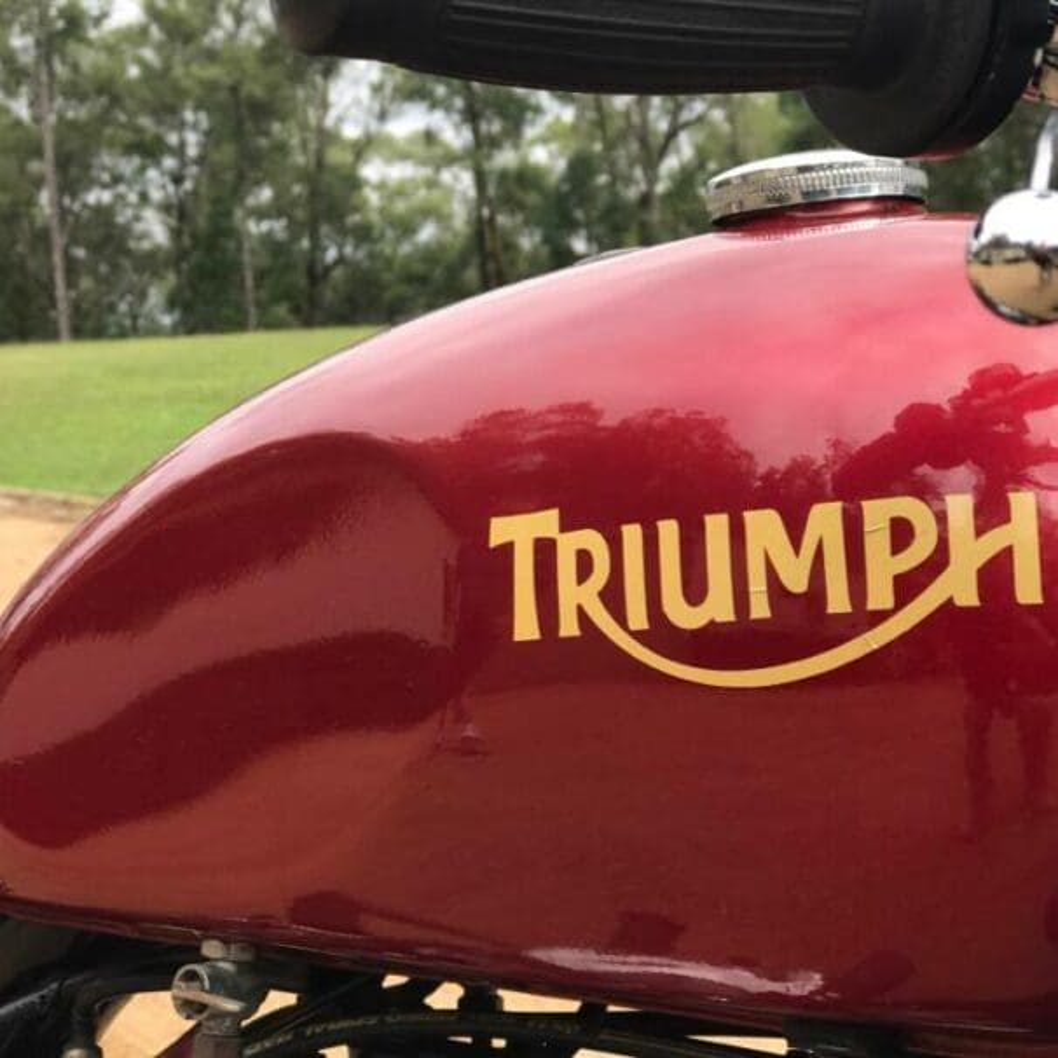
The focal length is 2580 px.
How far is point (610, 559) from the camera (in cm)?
77.7
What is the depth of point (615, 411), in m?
0.794
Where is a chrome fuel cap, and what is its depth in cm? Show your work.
Pixel: (812, 182)
Edges: (706, 192), (924, 171)
Apparent size = sqrt((924 - 706)^2 + (192 - 171)^2) = 219 px
Actual size: about 7.3 cm
Depth = focal length * actual size / apparent size = 2580 * 7.3 / 219 = 86.0 cm
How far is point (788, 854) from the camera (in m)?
0.770
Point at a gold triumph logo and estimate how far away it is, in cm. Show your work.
Pixel: (762, 577)
Edges: (515, 592), (1039, 561)
Apparent size = sqrt((1039 - 515)^2 + (592 - 561)^2) = 525 px
Actual size: about 15.4 cm
Depth = focal length * actual size / apparent size = 2580 * 15.4 / 525 = 75.7 cm
